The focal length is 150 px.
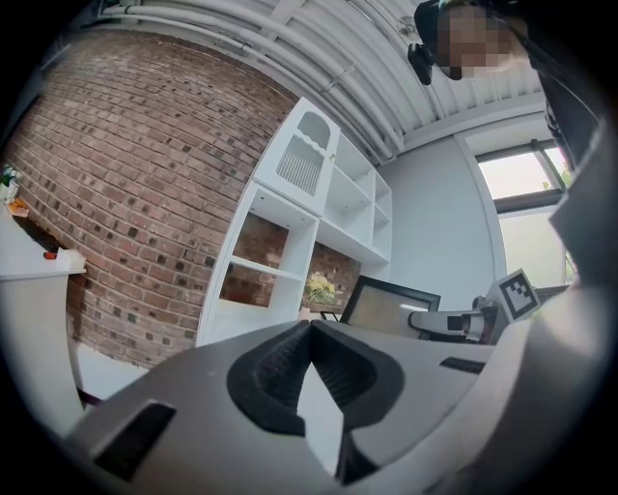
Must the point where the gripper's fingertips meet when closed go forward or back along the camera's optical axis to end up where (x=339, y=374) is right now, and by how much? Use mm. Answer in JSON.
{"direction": "back", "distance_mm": 39}

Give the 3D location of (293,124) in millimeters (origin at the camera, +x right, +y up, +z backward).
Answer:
(-67, 530, -523)

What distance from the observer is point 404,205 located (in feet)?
4.22

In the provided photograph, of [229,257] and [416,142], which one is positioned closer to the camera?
[229,257]

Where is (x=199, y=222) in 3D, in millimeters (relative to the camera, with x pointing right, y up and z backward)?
(-485, 104, -557)

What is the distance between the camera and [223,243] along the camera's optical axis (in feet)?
1.22

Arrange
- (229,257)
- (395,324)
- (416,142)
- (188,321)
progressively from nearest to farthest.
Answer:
(395,324) < (229,257) < (188,321) < (416,142)

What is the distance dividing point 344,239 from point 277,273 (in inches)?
16.61

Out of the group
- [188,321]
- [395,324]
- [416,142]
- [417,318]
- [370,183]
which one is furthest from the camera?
[416,142]

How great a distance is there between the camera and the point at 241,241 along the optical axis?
665mm

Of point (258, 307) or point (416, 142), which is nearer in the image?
point (258, 307)

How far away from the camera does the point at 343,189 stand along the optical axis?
0.83 metres

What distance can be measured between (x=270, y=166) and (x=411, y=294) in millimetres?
519

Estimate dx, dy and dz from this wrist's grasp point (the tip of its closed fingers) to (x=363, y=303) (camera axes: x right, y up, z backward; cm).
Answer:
(8.6, -4.4, -12.2)

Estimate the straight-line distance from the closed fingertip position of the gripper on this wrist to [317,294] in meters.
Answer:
0.60

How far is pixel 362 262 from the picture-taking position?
1.11m

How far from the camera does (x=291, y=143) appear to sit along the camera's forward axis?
513 mm

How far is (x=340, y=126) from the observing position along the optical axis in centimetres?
121.9

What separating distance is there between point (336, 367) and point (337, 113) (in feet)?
5.51

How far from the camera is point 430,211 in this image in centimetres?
106.7

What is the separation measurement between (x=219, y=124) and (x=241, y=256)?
76.0cm

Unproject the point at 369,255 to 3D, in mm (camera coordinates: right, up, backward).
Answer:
(392, -61, -901)

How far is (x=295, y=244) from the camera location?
62.6 centimetres

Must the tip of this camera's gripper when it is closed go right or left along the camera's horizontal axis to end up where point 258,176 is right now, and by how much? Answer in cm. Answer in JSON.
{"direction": "left", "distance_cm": 16.6}

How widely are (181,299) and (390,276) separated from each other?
144.0 centimetres

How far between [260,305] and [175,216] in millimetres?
576
